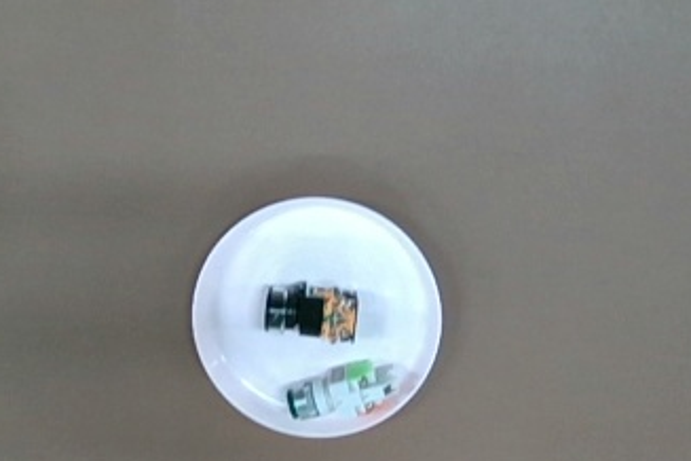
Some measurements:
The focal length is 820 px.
- the small white plate located at (330, 244) width (real): 18.4 centimetres
- camera-to-small white plate located at (330, 244) distance: 60.1 centimetres
